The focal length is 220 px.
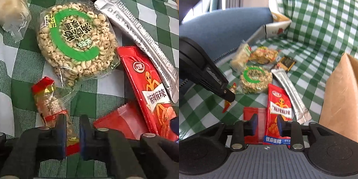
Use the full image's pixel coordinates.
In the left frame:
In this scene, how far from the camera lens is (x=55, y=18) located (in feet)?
0.635

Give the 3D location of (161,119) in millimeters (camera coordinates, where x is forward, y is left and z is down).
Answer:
(213, -75, 32)

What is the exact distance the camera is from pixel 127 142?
9.2 cm

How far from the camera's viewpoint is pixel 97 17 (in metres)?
0.221

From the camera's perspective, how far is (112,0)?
0.240 metres

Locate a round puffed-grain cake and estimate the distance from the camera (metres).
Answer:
(76,40), 0.198 metres

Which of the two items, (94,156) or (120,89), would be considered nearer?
(94,156)

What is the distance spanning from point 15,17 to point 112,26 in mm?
126

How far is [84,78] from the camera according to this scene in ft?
0.686

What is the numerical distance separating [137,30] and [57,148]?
0.194 meters

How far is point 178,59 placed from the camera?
0.296 m

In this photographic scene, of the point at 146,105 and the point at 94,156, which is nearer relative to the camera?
the point at 94,156

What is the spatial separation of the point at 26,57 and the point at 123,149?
148 millimetres

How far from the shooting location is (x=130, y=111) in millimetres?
221

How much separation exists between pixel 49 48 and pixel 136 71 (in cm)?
9.2

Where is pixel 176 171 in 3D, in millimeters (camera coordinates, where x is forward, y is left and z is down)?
(67, -30, 29)

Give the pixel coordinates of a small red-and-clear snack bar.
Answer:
[51, 105]

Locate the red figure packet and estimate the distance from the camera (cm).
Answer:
(148, 88), 21.9 cm

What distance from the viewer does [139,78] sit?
8.55 inches

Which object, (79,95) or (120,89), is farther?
(120,89)
